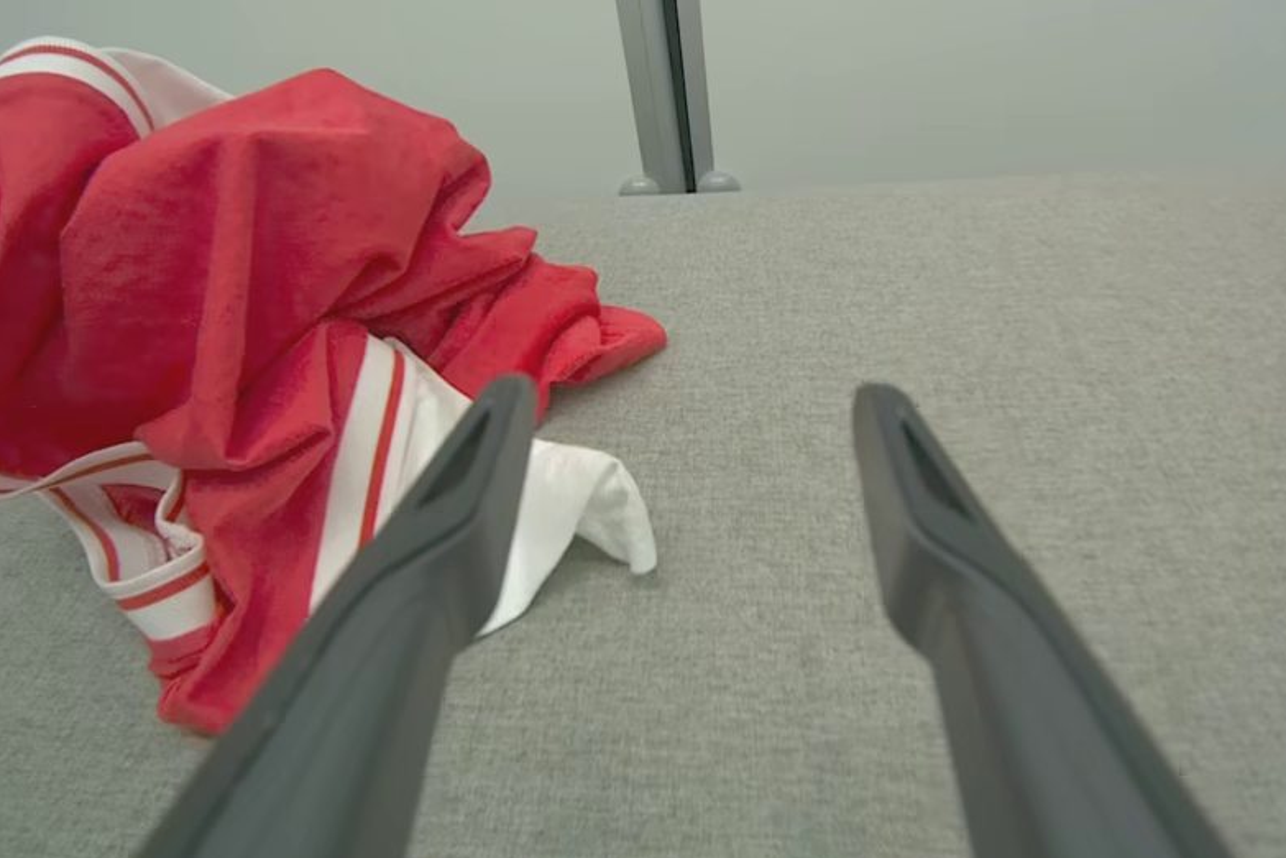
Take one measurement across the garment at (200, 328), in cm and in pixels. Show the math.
Real size ≈ 15.1 cm
Edge pixels: (30, 493), (422, 114)
Size in pixels = √((422 − 30)² + (493 − 114)²) = 545 px
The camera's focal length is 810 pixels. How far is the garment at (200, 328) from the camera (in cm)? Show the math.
Depth = focal length × real size / size in pixels = 810 × 15.1 / 545 = 22.4 cm
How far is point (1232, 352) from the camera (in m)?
0.271
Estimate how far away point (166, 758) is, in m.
0.189
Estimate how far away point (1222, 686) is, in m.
0.180
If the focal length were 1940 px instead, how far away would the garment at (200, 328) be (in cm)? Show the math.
Depth = focal length × real size / size in pixels = 1940 × 15.1 / 545 = 53.8 cm
